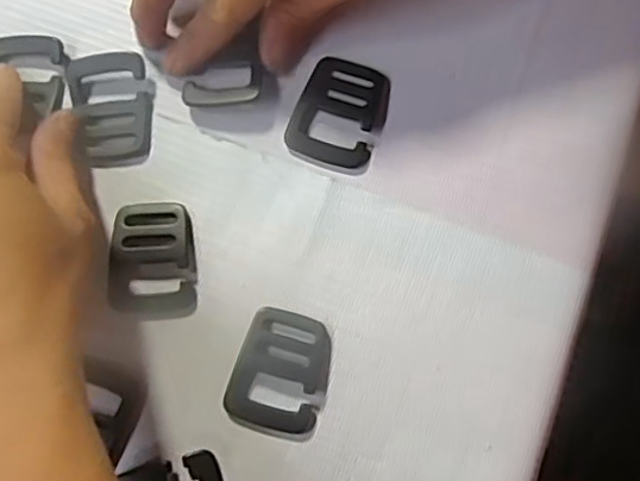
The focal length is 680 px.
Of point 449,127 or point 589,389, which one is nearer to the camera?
point 449,127

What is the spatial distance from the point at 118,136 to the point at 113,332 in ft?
0.259

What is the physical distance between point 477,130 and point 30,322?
177 millimetres

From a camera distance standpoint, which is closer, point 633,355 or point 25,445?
point 25,445

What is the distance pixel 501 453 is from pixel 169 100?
19.0 centimetres

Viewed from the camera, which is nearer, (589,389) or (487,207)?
(487,207)

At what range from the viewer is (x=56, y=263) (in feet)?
0.735

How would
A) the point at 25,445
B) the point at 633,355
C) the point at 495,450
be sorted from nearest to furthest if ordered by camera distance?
1. the point at 25,445
2. the point at 495,450
3. the point at 633,355

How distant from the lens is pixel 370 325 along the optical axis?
26.5cm

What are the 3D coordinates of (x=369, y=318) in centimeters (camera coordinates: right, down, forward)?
(1.9, 3.0, 26.5)

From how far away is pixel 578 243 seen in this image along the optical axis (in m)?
0.261

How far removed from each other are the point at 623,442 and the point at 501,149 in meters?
0.233

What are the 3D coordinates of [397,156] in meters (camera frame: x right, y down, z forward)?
(0.032, -0.034, 0.272)

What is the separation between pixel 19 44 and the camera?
0.287 meters

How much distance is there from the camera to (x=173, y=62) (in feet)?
0.909

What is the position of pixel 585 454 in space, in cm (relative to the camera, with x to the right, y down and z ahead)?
(15.8, 12.6, 40.7)

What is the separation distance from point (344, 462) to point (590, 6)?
0.207 m

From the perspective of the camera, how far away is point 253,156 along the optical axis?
0.907 ft

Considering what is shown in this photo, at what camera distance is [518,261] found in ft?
0.864

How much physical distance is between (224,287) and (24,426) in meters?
0.093

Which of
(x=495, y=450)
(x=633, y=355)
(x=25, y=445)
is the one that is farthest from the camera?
(x=633, y=355)

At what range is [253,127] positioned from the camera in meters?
0.278

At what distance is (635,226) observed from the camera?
1.389 ft
